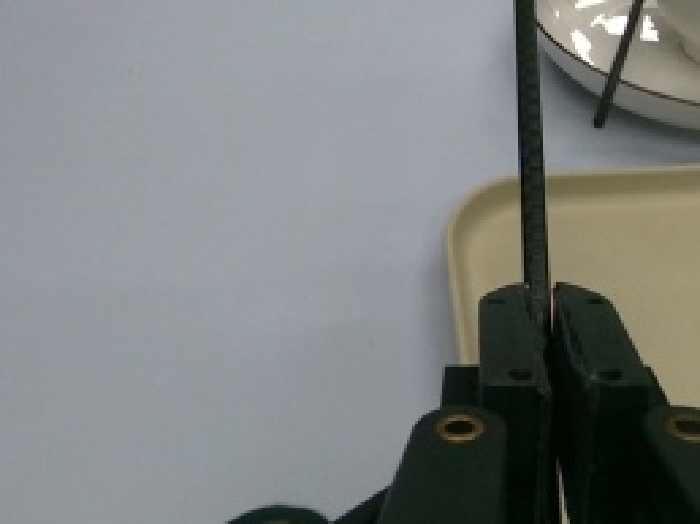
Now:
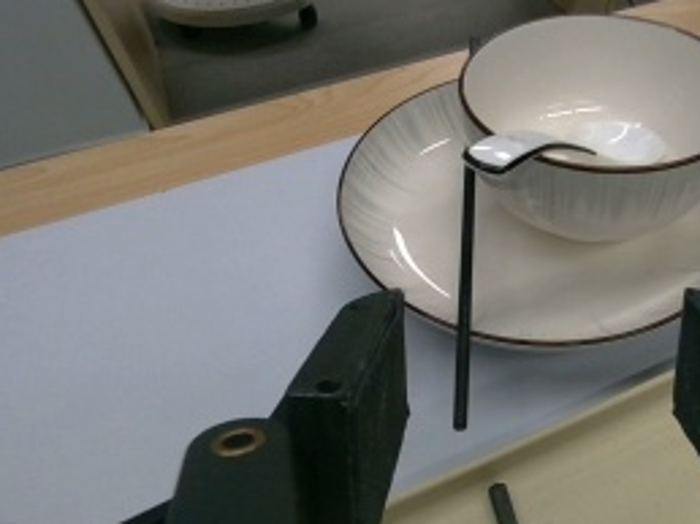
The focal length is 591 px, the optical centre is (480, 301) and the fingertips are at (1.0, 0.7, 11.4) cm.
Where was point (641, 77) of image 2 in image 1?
out of view
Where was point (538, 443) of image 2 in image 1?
[653, 176]
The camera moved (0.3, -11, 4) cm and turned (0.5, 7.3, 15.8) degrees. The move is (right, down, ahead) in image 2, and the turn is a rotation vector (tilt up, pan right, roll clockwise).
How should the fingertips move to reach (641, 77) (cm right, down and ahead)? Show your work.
In image 1: out of view, so can't triangulate
Depth by eye ≈ 26.9 cm
Right of the camera = (x − centre x) × depth / focal length = (641 − 480) × 26.9 / 591 = 7.3 cm
Down from the camera = (y − centre y) × depth / focal length = (77 − 301) × 26.9 / 591 = -10.2 cm
From the fingertips = (right, down, depth) − fingertips = (7.3, -10.2, 26.9) − (1.0, 0.7, 11.4) = (6.3, -10.9, 15.5) cm
Would closing now pinch that exact spot? no
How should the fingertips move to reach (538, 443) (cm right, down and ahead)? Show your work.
In image 1: (653, 176)
Lens distortion: small
Without the rotation = (653, 176) rotated by (-0.5, -7.3, -15.8) degrees = (536, 153)
Shift in y = 153 − 443 = -290 px
Pixels from centre = 153 − 301 = -148 px
Depth = (focal length × move down − pixels from centre × move ahead) / shift = (591 × (-11) − (-148) × 4) / (-290) = (-6501 − (-592)) / (-290) = -5909 / (-290) = 20.4 cm
Right of the camera = (x − centre x) × depth / focal length = (538 − 480) × 20.4 / 591 = 2.0 cm
Down from the camera = (y − centre y) × depth / focal length = (443 − 301) × 20.4 / 591 = 4.9 cm
From the fingertips = (right, down, depth) − fingertips = (2.0, 4.9, 20.4) − (1.0, 0.7, 11.4) = (1.0, 4.2, 9.0) cm
Would closing now pinch that exact spot? no
